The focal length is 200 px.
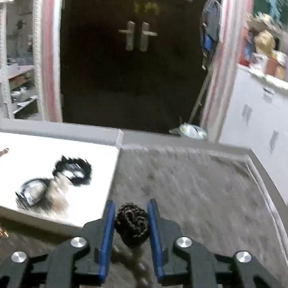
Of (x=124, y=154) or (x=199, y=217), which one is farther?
(x=124, y=154)

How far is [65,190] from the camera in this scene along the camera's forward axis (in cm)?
25.0

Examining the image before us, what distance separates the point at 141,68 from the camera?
1.73 m

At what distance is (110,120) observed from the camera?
1.99m

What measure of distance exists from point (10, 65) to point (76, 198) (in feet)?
6.16

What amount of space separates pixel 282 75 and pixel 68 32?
1795 mm

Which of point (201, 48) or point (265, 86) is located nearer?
point (265, 86)

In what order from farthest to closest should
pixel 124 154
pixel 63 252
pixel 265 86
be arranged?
pixel 265 86 > pixel 124 154 > pixel 63 252

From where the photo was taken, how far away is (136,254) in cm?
21.3

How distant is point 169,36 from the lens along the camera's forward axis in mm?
1561

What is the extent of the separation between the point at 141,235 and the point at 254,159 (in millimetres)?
462

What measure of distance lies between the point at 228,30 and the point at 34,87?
87.31 inches

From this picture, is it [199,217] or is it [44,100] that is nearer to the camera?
[199,217]

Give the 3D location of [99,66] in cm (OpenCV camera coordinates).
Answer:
(-40.5, -73.2, 171.0)

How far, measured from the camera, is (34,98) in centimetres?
207.8

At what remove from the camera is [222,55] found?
1504mm

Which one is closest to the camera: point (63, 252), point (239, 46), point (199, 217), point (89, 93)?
point (63, 252)

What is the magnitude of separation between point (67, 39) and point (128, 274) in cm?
191.5

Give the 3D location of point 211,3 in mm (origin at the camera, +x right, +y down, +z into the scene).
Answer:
(626, -1265, 1377)

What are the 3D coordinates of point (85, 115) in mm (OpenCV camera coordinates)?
(-602, -302, 1963)

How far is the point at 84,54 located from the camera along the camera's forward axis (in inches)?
65.04

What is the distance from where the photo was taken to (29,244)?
0.654ft

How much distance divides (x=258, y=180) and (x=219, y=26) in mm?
1641
